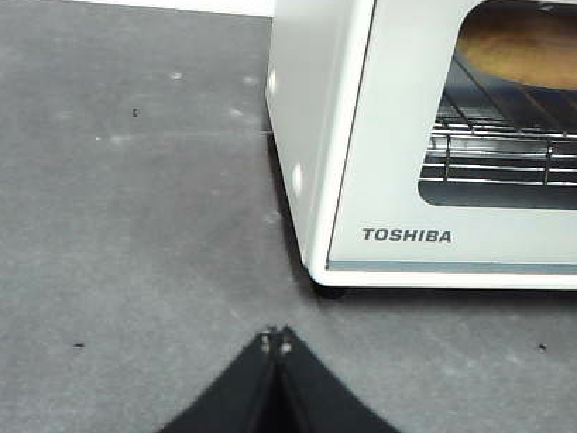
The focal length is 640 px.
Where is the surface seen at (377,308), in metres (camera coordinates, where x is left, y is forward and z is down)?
(-0.044, 0.319, 0.046)

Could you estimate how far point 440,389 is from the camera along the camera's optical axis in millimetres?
280

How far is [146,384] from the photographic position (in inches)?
10.31

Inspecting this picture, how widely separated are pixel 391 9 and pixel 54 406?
0.639 feet

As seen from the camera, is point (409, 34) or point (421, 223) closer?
point (409, 34)

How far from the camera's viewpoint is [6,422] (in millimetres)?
239

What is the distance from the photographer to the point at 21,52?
1.784 feet

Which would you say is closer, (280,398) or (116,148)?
(280,398)

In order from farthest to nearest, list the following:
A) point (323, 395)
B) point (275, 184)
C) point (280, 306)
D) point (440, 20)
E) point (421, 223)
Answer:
1. point (275, 184)
2. point (280, 306)
3. point (421, 223)
4. point (440, 20)
5. point (323, 395)

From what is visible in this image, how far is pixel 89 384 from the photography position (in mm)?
258

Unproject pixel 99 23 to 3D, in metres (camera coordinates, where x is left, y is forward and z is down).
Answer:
(0.186, 0.630, -0.190)

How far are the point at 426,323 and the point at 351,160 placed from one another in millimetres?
103

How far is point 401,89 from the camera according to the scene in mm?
242

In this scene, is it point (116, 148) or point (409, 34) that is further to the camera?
point (116, 148)

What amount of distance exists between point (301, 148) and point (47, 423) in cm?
16.4

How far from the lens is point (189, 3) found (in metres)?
0.699

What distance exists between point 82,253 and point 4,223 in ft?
0.163

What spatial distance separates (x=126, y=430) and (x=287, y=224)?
16.0 centimetres

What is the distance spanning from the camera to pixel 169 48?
59.4cm

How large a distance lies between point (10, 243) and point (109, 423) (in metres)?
0.129

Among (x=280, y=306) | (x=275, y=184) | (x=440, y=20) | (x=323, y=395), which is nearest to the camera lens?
(x=323, y=395)

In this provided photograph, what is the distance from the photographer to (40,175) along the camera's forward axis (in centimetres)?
38.4

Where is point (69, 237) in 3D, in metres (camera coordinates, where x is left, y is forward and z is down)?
(0.115, 0.336, 0.011)
